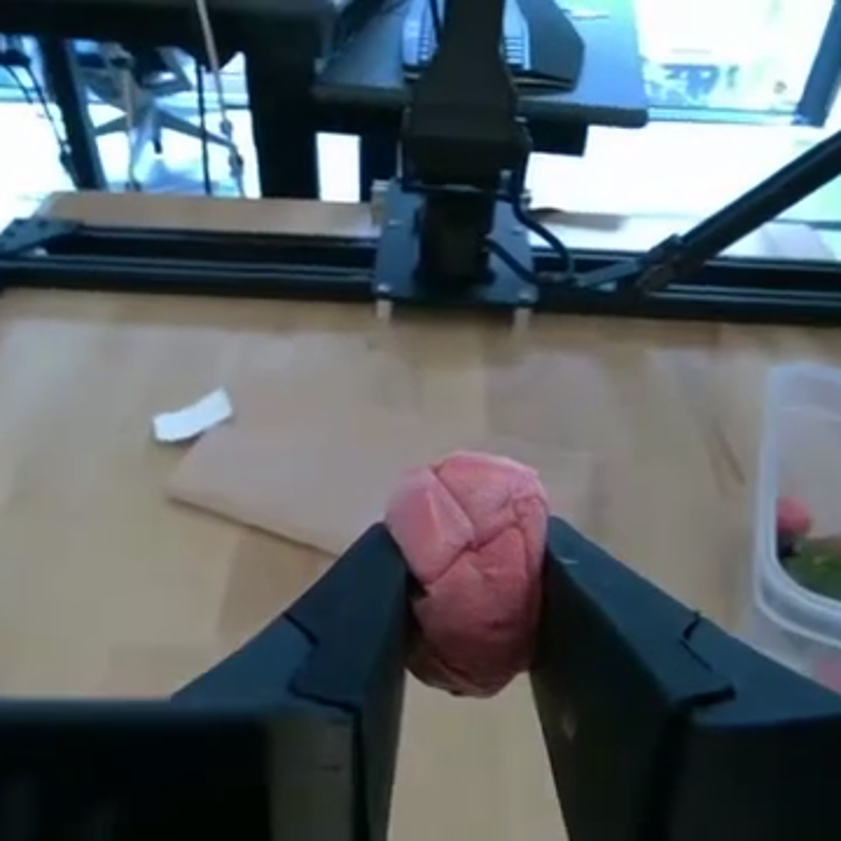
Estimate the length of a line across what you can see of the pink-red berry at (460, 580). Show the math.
True span ≈ 3.3 cm
Endpoints: (452, 693), (471, 453)
Span in the image = sqrt((471 - 452)^2 + (693 - 453)^2) = 241 px
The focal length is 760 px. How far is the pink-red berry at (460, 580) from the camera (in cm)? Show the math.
Distance from the camera = focal length * true span / span in the image = 760 * 3.3 / 241 = 10.4 cm
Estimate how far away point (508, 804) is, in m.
0.32
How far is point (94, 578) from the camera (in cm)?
39.8
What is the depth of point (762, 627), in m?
0.37
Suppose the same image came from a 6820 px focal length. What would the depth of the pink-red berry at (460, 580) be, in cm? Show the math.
Distance from the camera = focal length * true span / span in the image = 6820 * 3.3 / 241 = 93.4 cm
